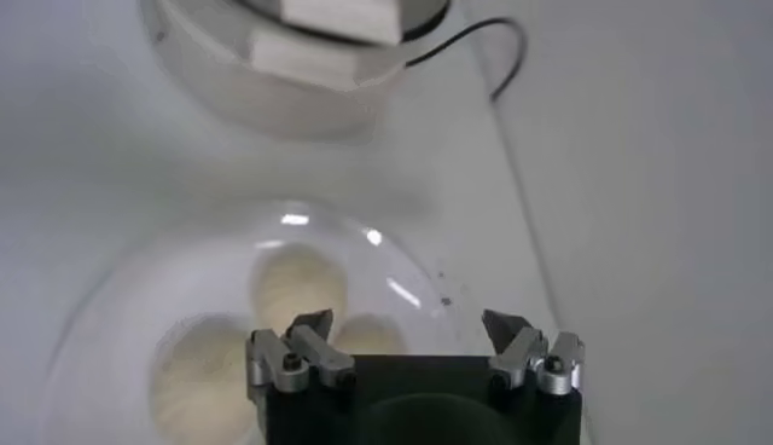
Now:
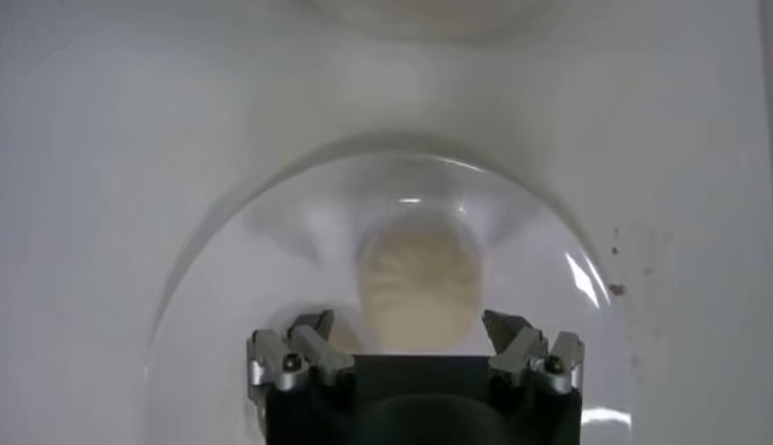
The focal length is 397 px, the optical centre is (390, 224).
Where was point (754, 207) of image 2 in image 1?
[526, 248]
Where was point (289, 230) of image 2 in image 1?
[197, 255]
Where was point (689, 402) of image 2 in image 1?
hidden
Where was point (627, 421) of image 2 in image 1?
hidden
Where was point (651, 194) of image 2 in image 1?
[461, 238]
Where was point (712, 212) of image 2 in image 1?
[501, 250]
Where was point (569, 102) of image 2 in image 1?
[402, 179]
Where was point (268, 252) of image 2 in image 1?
[178, 271]
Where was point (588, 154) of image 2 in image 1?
[417, 212]
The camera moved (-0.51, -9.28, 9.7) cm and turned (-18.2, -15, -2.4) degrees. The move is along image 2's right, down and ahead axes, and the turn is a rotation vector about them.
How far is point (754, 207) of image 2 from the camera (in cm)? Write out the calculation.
Same point in image 1: (526, 248)
Lens distortion: small
With the camera's turn undone = (526, 248) rotated by (18.2, 15, 2.4) degrees = (666, 122)
Disparity in x = 666 - 754 = -88 px
Pixels from centre = 666 - 390 = 276 px
Depth = (focal length · move right - pixels from centre · move ahead) / disparity = (397 · (-0.51) - 276 · 9.7) / (-88) = (-202.47 - 2677.2) / (-88) = -2879.67 / (-88) = 32.7 cm
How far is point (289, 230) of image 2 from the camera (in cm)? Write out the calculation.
Same point in image 1: (197, 255)
Lens distortion: small
With the camera's turn undone = (197, 255) rotated by (18.2, 15, 2.4) degrees = (312, 123)
Disparity in y = 123 - 230 = -107 px
Pixels from centre = 123 - 224 = -101 px
Depth = (focal length · move down - pixels from centre · move ahead) / disparity = (397 · (-9.28) - (-101) · 9.7) / (-107) = (-3684.16 - (-979.7)) / (-107) = -2704.46 / (-107) = 25.3 cm
